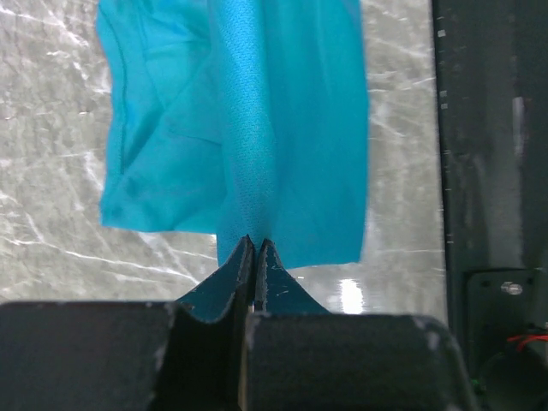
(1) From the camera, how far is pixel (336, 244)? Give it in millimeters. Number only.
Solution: 291
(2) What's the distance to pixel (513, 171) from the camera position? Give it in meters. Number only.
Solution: 0.293
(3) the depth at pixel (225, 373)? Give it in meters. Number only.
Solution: 0.058
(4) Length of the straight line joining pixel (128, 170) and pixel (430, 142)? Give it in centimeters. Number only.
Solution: 26.4
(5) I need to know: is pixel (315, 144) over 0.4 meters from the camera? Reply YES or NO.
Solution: NO
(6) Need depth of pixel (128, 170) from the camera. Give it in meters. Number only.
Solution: 0.282
